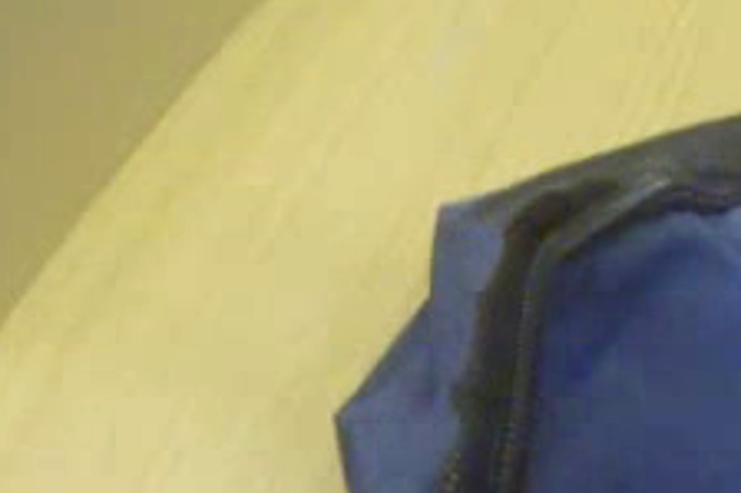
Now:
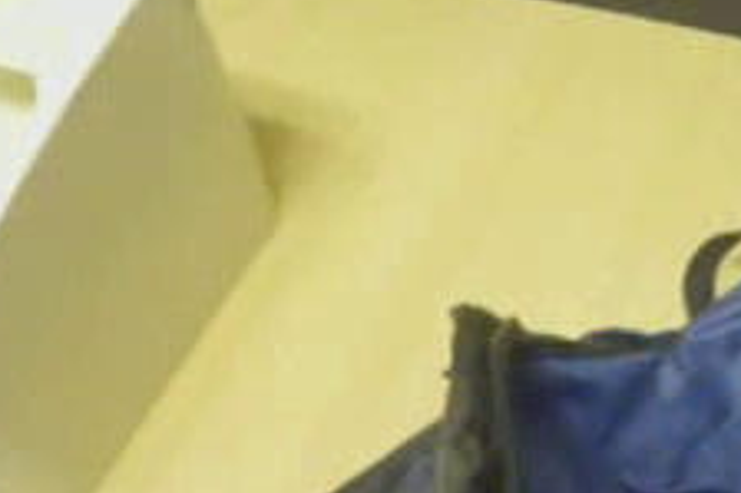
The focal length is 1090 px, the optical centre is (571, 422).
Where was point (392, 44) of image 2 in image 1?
out of view
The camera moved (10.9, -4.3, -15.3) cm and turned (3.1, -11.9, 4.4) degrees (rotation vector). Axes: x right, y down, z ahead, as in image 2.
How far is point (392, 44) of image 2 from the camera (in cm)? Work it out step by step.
Same point in image 1: out of view, so can't triangulate
Depth ~ 58.8 cm
